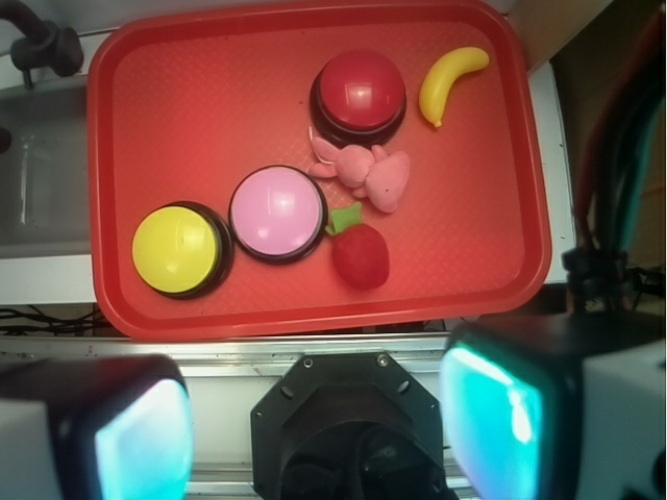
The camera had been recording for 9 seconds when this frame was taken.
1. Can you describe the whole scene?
A red tray holds three round buttons with yellow, pink and red tops, along with a toy banana, a pink plush toy and a soft red strawberry-like toy with a green top. A grey sink and tap are partly visible on the left. Parts of the gripper, with glowing bluish pads, are in the foreground.
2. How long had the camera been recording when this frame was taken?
The camera had been recording for 9 seconds.
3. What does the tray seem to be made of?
The tray seems to be made of plastic.
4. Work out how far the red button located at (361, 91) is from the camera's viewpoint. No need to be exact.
0.28m
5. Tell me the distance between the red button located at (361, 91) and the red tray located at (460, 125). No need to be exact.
0.11m
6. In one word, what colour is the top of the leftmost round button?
Yellow
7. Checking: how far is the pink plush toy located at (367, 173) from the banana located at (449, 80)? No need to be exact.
0.12m
